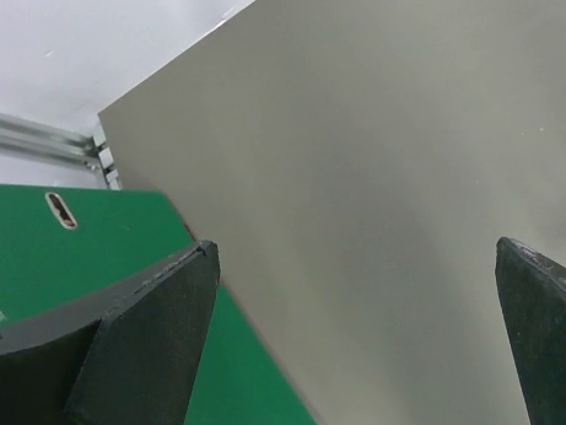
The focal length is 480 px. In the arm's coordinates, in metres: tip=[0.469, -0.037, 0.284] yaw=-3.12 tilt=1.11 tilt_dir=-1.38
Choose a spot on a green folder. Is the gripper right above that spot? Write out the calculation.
Green folder: at (21, 265)
Where the gripper would land: (465, 274)
Gap right in the picture: about -0.259 m
Gap up in the picture: about 0.004 m
Picture right, in the arm's axes = (cos(yaw), sin(yaw)) = (cos(-3.12), sin(-3.12)) = (-1.000, -0.022)
Picture up, in the arm's axes = (-sin(yaw), cos(yaw)) = (0.022, -1.000)
Move = gap right * picture right + gap up * picture up = -0.259 * (-1.000, -0.022) + 0.004 * (0.022, -1.000) = (0.259, 0.002) m
Target = tip + move = (0.469, -0.037) + (0.259, 0.002) = (0.728, -0.035) m
Distance to move = sqrt(0.259^2 + 0.002^2) = 0.259 m
Lined up (within 0.02 m)? 0.259 >= 0.02, so no
